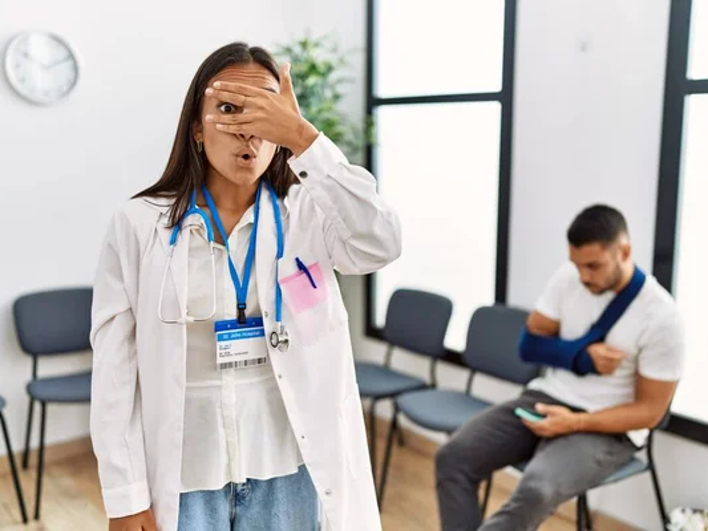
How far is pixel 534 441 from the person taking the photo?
2.63 m

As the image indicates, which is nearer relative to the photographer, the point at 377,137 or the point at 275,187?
the point at 275,187

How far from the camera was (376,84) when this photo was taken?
13.7ft

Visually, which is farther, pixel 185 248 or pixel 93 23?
pixel 93 23

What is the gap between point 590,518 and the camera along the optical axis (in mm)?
3037

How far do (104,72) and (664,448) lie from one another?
10.2ft

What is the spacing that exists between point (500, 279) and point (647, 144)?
0.95 metres

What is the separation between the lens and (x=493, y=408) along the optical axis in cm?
274

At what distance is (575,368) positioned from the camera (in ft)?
8.24

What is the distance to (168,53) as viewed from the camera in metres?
3.87

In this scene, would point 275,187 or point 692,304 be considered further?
point 692,304

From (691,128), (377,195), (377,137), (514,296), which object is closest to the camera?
(377,195)

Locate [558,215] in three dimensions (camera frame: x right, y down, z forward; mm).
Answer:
(882, -215, 3116)

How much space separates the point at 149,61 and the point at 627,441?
293cm

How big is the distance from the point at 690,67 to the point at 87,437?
3.36 metres

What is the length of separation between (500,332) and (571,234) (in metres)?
0.85

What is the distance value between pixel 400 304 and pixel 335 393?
92.8 inches

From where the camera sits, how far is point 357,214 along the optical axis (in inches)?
51.1

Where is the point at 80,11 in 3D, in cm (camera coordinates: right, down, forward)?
(-134, -125, 360)

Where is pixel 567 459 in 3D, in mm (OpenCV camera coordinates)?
(702, 639, 2370)

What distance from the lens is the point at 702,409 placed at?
107 inches

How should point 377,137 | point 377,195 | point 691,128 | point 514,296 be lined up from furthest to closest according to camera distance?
point 377,137, point 514,296, point 691,128, point 377,195

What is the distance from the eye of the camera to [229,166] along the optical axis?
53.6 inches
